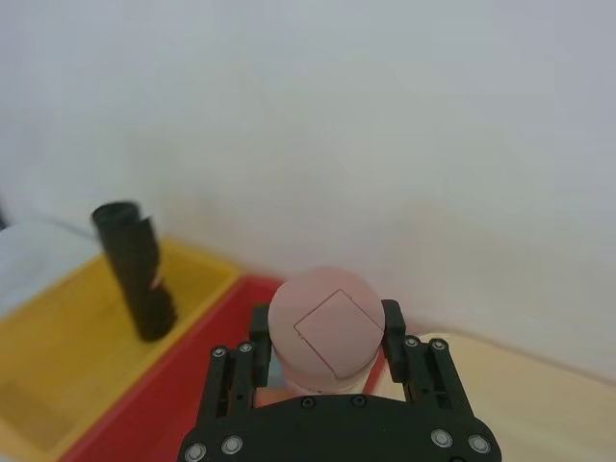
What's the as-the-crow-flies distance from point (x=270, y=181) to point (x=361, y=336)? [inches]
Roughly 10 inches.
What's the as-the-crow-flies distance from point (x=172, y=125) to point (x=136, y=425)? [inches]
Roughly 11 inches.
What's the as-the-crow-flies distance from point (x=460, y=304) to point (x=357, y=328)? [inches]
Roughly 10 inches.
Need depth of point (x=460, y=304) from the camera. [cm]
Its depth is about 36 centimetres.
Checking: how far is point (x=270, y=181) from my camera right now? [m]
0.39 metres, roughly.
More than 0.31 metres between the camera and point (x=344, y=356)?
No
